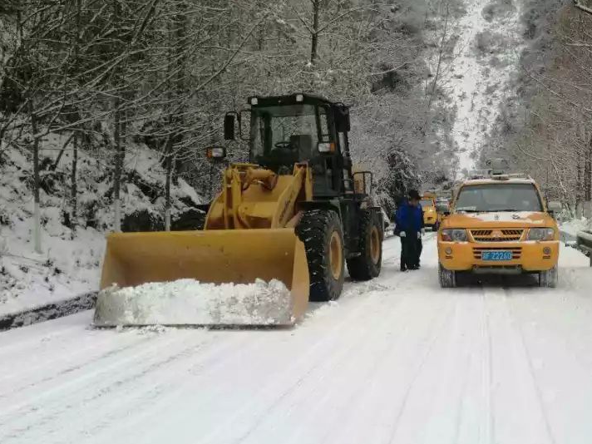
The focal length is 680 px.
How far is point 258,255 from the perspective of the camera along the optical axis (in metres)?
7.72

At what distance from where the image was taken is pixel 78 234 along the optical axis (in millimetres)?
12246

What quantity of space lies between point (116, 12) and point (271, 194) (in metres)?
4.64

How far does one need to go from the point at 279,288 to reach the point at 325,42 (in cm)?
1704

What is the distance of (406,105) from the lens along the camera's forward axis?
117ft

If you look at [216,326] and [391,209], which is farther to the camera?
[391,209]

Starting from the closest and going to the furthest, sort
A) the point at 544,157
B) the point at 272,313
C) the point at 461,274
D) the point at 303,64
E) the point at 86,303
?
the point at 272,313 < the point at 86,303 < the point at 461,274 < the point at 303,64 < the point at 544,157

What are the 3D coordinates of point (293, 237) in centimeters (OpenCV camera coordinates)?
(-3, 17, 758)

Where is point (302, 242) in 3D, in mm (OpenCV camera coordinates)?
(75, 236, 7783)

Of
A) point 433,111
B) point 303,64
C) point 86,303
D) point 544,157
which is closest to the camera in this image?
point 86,303

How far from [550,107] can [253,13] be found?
23894mm

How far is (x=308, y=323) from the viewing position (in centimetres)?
759

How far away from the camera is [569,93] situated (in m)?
27.4

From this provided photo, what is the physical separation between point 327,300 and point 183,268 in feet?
6.57

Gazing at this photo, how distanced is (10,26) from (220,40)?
4596mm

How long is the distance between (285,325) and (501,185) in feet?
18.7

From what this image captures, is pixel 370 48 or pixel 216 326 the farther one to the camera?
pixel 370 48

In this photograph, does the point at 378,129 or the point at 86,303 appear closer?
the point at 86,303

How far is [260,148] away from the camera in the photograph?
10207 mm

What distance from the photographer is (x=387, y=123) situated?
31.2 meters

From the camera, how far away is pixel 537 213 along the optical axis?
1048cm

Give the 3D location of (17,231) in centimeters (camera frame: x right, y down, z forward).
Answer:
(-433, 16, 1089)

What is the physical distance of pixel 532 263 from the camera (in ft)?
32.1
